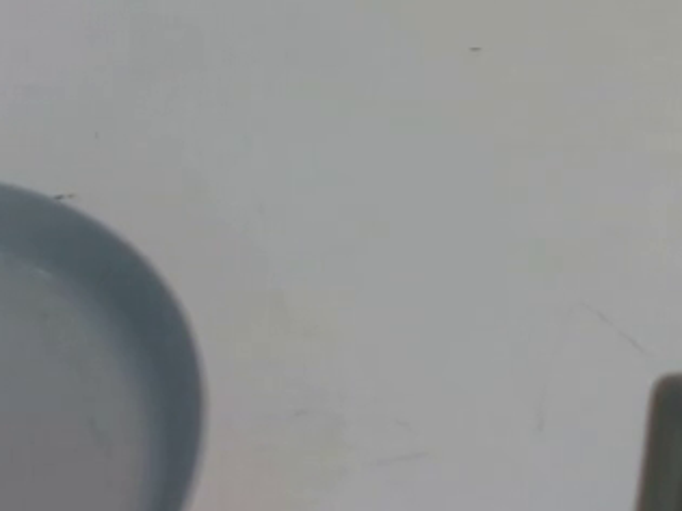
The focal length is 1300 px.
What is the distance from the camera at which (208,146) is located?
0.370 metres

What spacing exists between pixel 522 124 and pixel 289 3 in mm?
95

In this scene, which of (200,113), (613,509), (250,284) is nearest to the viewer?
(613,509)

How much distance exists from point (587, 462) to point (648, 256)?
74 mm

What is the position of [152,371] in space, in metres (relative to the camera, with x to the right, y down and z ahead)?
(-0.042, 0.026, 0.292)

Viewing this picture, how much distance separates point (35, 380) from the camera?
295 mm

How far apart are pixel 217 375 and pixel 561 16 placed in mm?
197

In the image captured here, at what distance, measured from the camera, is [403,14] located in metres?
0.431

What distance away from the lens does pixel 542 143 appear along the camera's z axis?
38.0 centimetres

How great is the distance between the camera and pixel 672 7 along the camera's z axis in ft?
1.450

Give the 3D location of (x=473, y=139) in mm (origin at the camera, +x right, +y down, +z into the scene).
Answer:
(38, -34, 380)

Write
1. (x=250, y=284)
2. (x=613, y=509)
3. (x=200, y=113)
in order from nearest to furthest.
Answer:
1. (x=613, y=509)
2. (x=250, y=284)
3. (x=200, y=113)

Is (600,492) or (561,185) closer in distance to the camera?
(600,492)

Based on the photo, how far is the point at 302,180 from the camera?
14.19 inches

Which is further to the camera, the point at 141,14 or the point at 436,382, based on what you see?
the point at 141,14

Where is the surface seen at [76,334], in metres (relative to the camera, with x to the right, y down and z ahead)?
(-0.062, 0.019, 0.304)

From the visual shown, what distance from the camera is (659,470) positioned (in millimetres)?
113

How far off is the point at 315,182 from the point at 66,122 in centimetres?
7.7

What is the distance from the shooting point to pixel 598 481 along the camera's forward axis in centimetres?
28.9

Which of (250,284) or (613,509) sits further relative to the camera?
(250,284)

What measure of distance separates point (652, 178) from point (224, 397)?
144mm

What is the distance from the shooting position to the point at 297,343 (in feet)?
1.030
